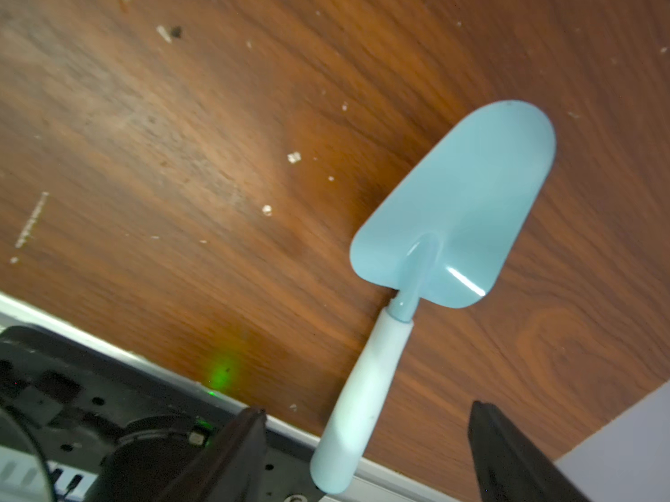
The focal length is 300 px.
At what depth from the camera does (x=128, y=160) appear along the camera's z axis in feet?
0.410

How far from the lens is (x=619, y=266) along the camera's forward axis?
16.5cm

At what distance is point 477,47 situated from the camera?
0.116 metres

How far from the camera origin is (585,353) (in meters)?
0.193

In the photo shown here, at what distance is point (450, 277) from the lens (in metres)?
0.146

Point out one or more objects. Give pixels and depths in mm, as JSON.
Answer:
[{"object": "aqua trowel", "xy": [459, 204], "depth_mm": 127}]

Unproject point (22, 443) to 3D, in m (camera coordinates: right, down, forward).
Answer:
(-0.151, 0.087, 0.161)

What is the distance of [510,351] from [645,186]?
0.112 meters

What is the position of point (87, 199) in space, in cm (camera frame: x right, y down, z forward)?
(-9.8, -1.9, 13.0)

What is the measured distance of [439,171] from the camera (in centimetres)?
12.1

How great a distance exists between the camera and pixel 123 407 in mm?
167

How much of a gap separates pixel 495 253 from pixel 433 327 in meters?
0.057

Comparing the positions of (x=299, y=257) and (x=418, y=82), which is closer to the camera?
(x=418, y=82)

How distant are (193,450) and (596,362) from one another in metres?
0.268

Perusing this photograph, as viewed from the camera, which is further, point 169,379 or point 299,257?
point 169,379

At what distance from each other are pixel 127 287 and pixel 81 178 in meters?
0.047

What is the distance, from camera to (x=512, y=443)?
0.071 metres

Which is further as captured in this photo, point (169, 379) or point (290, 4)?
point (169, 379)
